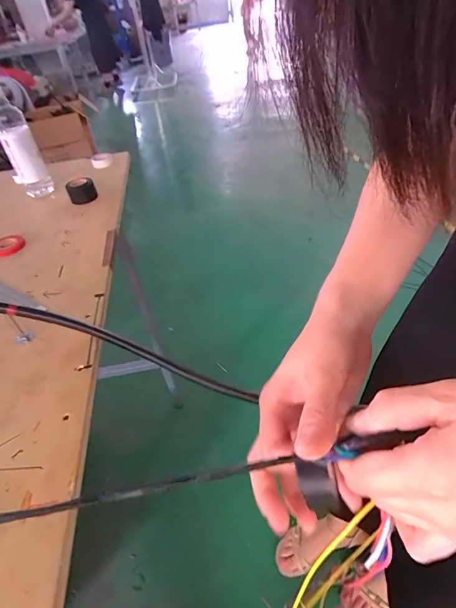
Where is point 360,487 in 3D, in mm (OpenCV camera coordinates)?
(73, 101, 200)

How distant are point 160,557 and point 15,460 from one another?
80.2 cm

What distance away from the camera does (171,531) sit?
1.03 meters

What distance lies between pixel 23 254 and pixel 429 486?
726 millimetres

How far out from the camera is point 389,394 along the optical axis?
20.5cm

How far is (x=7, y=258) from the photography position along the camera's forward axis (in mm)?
664

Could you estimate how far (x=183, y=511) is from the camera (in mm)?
1075

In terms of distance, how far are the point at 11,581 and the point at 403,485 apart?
1.044 ft

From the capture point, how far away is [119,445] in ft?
3.95

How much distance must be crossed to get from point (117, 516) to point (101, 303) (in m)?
0.80

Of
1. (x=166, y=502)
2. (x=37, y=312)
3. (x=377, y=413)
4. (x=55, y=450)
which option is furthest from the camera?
(x=166, y=502)

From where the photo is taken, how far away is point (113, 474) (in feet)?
3.79

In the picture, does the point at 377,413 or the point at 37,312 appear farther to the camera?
the point at 37,312

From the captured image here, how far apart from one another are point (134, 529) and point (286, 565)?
0.44 metres

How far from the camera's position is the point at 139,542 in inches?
39.59

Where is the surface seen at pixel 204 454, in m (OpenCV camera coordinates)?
(-0.079, 0.495, 1.190)

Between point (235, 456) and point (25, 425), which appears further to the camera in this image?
point (235, 456)

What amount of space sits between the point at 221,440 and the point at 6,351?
0.87 m

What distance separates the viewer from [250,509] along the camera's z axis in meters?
1.08

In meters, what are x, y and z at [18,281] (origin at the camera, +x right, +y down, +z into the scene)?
(-0.353, -0.038, 0.609)

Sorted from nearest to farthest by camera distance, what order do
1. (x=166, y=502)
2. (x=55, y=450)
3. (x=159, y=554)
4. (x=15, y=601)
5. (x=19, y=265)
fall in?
1. (x=15, y=601)
2. (x=55, y=450)
3. (x=19, y=265)
4. (x=159, y=554)
5. (x=166, y=502)

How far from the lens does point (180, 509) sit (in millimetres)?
1081

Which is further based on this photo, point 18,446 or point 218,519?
point 218,519
